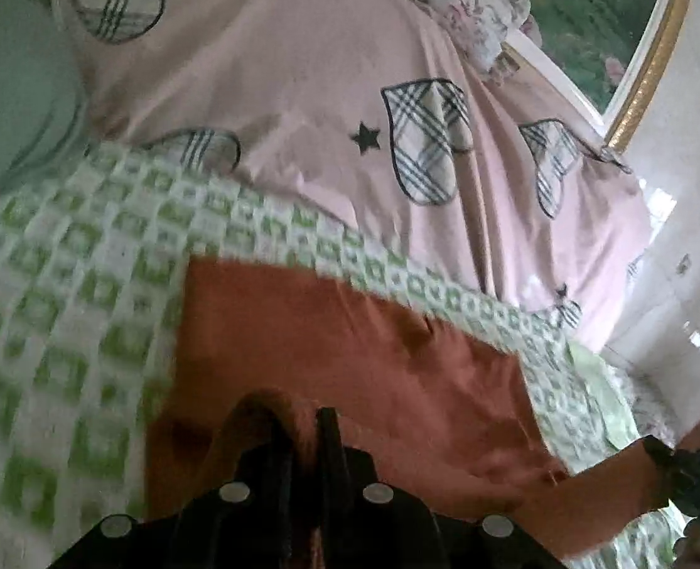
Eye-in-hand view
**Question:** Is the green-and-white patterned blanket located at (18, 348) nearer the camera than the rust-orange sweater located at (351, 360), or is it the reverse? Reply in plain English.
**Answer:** Of the green-and-white patterned blanket located at (18, 348) and the rust-orange sweater located at (351, 360), the camera is closer to the green-and-white patterned blanket.

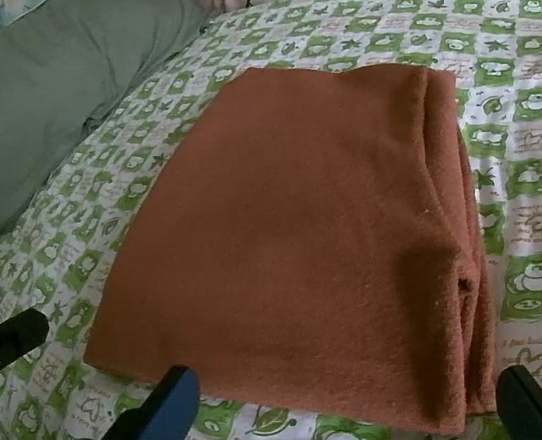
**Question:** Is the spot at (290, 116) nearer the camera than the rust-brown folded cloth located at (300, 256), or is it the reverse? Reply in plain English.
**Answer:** Of the spot at (290, 116) and the rust-brown folded cloth located at (300, 256), the camera is closer to the rust-brown folded cloth located at (300, 256).

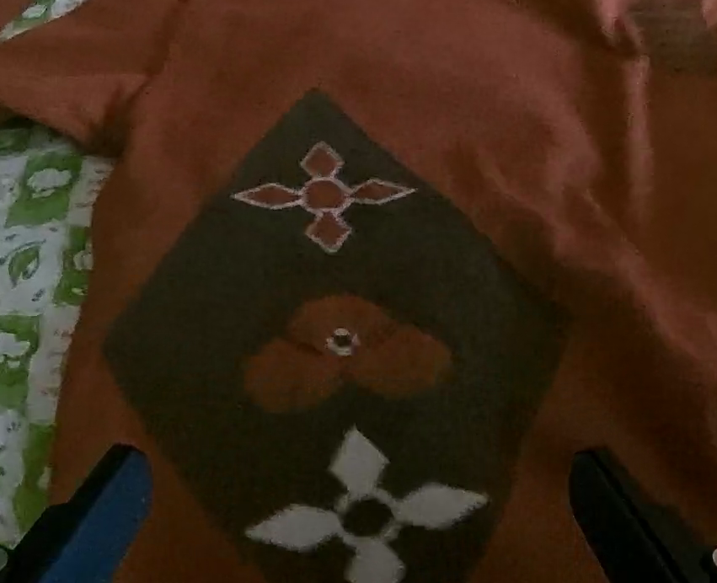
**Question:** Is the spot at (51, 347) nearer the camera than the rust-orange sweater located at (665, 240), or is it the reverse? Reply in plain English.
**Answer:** Of the spot at (51, 347) and the rust-orange sweater located at (665, 240), the camera is closer to the spot at (51, 347).

